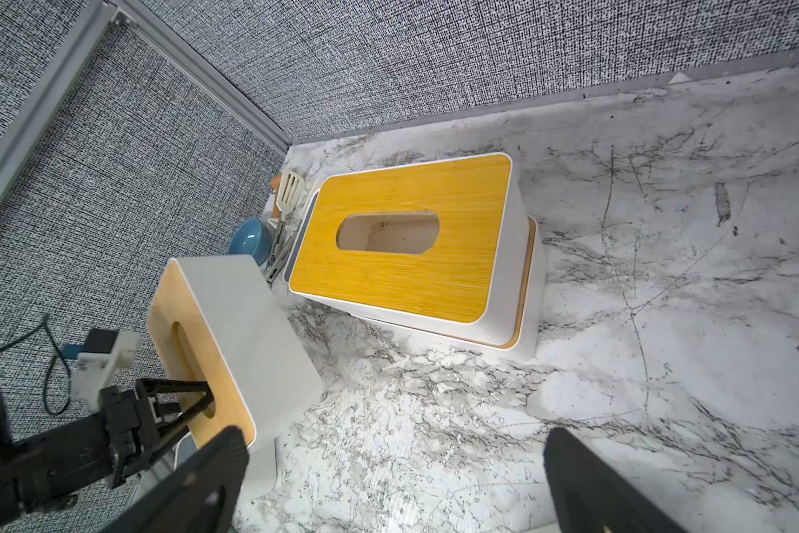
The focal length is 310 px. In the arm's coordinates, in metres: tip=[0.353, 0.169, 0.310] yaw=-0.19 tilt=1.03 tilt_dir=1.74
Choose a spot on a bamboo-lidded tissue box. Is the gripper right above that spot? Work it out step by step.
Bamboo-lidded tissue box: pixel (412, 249)
Spot straight below the gripper: (542, 446)
Error right in the image: about -0.053 m
Error up in the image: about 0.140 m
Image right, in the arm's axes = (cos(yaw), sin(yaw)) = (cos(-0.19), sin(-0.19)) = (0.982, -0.189)
Image up, in the arm's axes = (-sin(yaw), cos(yaw)) = (0.189, 0.982)
Move = error right * image right + error up * image up = -0.053 * (0.982, -0.189) + 0.140 * (0.189, 0.982) = (-0.026, 0.147) m
Goal = tip + move = (0.353, 0.169) + (-0.026, 0.147) = (0.327, 0.316) m
Distance to move = sqrt((-0.026)^2 + 0.147^2) = 0.149 m
Lined up (within 0.02 m)? 0.149 >= 0.02, so no
